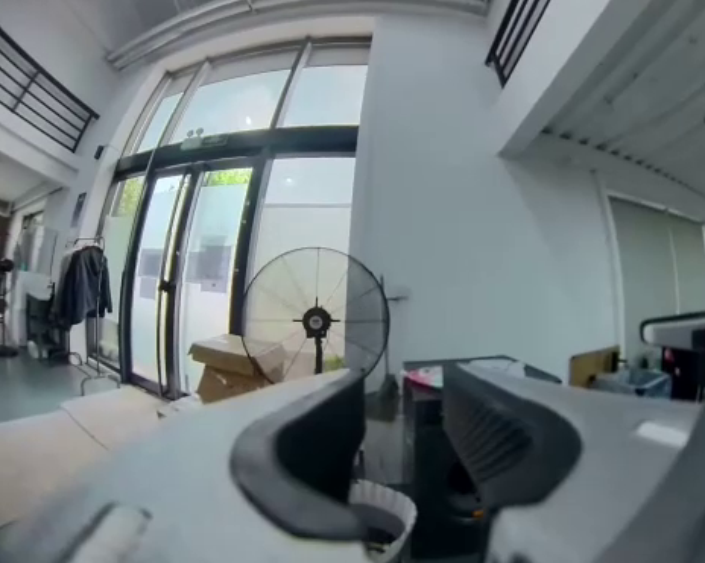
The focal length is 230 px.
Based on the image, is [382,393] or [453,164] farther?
[453,164]

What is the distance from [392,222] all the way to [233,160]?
1838 mm

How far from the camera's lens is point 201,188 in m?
2.164

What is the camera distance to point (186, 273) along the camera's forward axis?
2.084 metres

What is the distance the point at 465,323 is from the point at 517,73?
73.82 inches

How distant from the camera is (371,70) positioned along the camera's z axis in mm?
1671

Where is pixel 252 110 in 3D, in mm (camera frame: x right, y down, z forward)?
(-1232, -1919, 2184)

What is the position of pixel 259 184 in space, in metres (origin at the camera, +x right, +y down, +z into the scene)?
(-0.903, -0.887, 2.017)

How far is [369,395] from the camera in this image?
1404 mm

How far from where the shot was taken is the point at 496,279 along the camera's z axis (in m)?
1.413

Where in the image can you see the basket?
[389,528]

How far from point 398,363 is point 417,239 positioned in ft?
2.788

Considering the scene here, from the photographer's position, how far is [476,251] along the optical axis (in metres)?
1.444

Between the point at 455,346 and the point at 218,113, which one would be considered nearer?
the point at 455,346

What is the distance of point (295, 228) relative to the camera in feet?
6.544

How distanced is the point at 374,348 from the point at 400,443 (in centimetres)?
60.1

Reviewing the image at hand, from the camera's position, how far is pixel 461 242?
4.800ft
